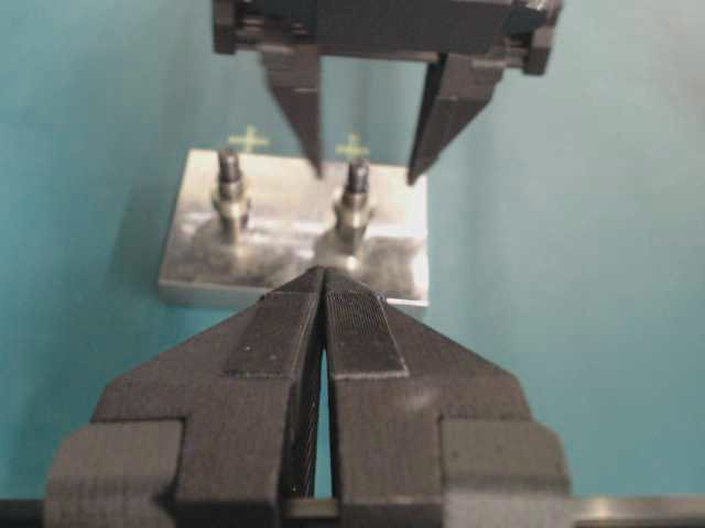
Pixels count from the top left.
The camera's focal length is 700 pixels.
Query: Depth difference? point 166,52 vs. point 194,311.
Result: 12.1 cm
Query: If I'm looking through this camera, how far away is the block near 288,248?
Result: 39.4 cm
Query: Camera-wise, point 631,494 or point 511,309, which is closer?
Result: point 631,494
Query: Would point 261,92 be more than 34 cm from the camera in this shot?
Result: yes
